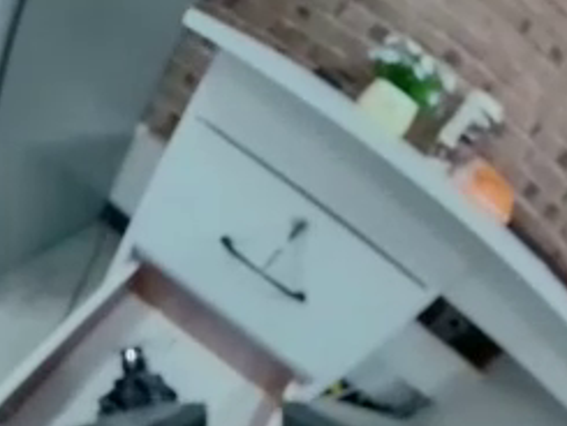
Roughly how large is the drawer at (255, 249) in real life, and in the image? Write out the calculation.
Physical size ≈ 31.4 cm
Edge pixels: (156, 176), (381, 342)
Size in pixels = √((381 − 156)² + (342 − 176)²) = 280 px
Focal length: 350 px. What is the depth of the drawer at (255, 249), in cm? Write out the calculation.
Distance from the camera = focal length × physical size / size in pixels = 350 × 31.4 / 280 = 39.2 cm
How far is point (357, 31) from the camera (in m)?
0.706
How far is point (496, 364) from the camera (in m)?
0.752
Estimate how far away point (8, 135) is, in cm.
51.8
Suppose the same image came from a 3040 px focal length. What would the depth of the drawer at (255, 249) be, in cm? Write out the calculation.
Distance from the camera = focal length × physical size / size in pixels = 3040 × 31.4 / 280 = 340.9 cm
